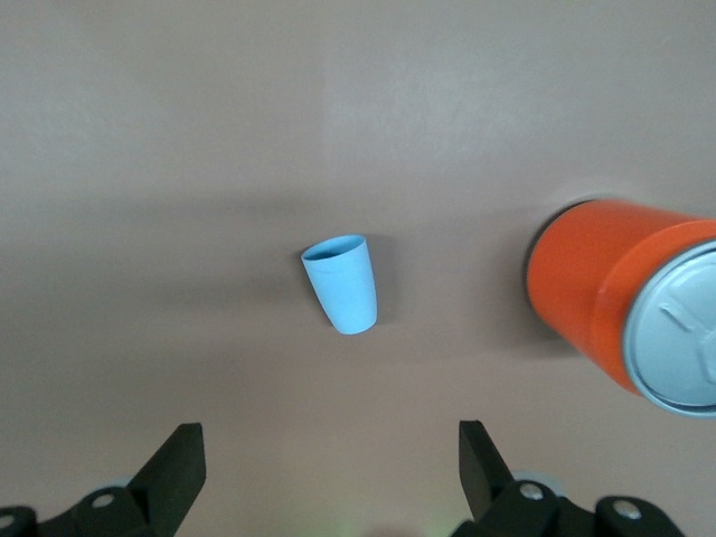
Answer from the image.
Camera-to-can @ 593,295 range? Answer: 15.8 in.
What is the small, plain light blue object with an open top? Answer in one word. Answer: Cup
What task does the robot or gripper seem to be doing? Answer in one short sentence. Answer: It seems to be getting ready to pick up an object from the plain surface.
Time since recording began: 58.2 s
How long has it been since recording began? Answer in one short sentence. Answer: It has been 58.2 seconds since recording began.
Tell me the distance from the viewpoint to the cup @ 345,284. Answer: 19.4 in.
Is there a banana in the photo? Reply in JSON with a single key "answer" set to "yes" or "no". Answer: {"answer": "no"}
